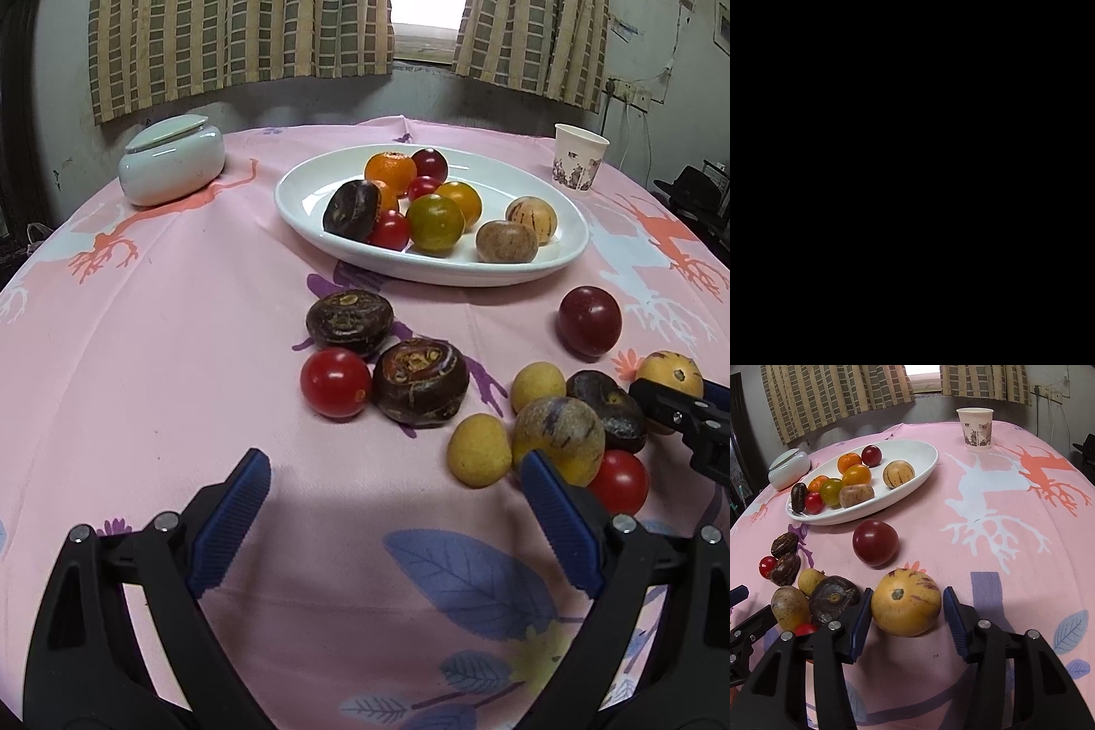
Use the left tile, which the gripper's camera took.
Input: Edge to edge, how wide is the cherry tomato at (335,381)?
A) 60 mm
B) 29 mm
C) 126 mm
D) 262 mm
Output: B
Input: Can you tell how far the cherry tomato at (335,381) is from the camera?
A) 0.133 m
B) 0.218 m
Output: A
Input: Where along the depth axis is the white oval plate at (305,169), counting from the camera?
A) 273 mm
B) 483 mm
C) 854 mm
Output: A
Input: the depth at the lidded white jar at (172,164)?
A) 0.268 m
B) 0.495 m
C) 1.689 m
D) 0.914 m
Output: A
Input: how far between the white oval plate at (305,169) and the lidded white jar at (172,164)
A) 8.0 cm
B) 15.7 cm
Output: B
